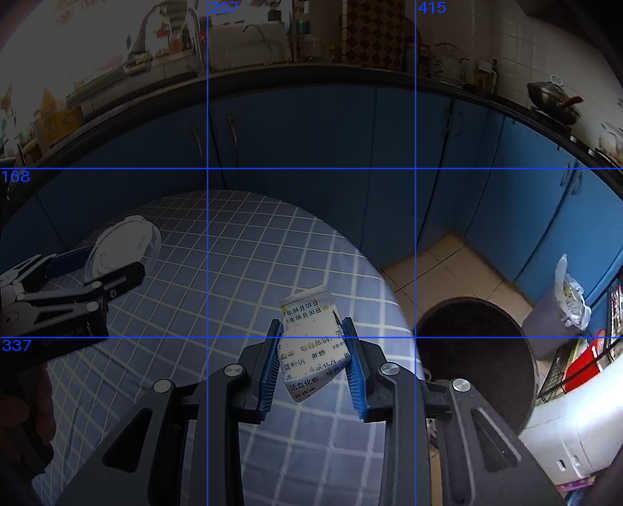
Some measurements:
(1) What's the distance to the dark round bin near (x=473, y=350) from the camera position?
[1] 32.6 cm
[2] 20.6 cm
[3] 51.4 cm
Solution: 1
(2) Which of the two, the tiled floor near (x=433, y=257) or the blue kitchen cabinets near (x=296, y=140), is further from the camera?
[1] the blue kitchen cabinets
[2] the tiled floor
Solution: 2
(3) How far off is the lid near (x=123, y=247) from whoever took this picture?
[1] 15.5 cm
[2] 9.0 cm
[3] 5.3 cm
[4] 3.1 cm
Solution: 1
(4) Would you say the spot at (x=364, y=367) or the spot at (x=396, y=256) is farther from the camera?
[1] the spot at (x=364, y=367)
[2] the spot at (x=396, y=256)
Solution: 2
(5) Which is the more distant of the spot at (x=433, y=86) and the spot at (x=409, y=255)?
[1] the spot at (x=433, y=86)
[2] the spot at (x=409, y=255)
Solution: 2
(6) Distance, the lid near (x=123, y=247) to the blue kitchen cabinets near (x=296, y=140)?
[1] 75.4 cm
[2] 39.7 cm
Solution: 2
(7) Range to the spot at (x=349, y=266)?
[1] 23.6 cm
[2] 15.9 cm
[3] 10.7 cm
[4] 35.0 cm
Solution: 1
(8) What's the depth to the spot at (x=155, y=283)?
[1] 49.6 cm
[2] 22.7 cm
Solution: 2
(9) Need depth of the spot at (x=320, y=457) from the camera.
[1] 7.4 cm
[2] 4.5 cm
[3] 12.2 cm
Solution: 3
